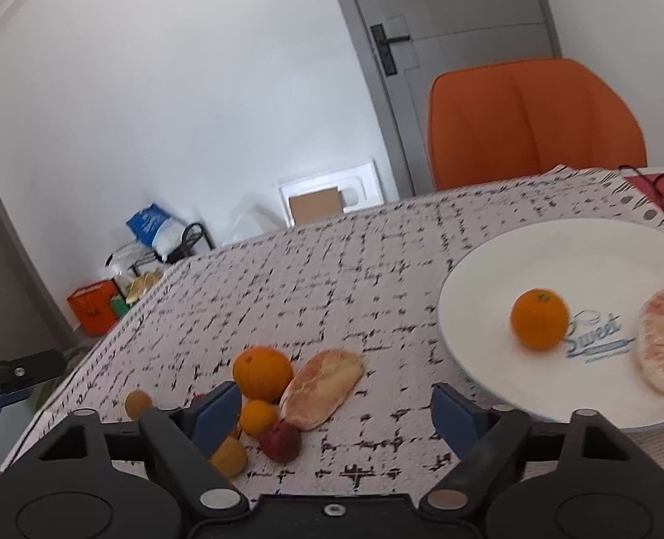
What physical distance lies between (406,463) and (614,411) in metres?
0.116

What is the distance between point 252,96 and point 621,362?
5.751 ft

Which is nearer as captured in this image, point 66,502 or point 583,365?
point 66,502

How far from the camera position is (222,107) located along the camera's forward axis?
1658mm

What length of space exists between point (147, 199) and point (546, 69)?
1959 millimetres

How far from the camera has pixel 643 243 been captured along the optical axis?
222 mm

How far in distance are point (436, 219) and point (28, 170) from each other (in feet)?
8.869

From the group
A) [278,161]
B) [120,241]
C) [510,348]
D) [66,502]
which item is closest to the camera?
[66,502]

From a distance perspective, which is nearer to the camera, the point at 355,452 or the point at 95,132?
the point at 355,452

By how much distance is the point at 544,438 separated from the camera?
75 millimetres

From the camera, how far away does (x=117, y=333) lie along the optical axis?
0.448m

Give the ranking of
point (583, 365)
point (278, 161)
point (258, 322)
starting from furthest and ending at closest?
point (278, 161) → point (258, 322) → point (583, 365)

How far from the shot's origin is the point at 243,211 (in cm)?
190.3

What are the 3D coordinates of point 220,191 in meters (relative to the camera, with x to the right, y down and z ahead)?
(-0.561, -0.397, 1.874)

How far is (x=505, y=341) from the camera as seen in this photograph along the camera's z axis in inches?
8.85

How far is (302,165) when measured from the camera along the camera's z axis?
1.748 m

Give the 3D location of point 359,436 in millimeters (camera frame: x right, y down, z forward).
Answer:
(16, 96, 209)

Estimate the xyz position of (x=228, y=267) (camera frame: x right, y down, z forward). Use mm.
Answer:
(-140, -3, 511)

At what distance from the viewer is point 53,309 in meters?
2.176

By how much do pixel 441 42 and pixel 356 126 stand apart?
53.4 centimetres

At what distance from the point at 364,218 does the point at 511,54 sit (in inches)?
54.25

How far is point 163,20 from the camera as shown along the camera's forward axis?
4.784 feet

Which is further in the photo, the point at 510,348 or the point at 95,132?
the point at 95,132
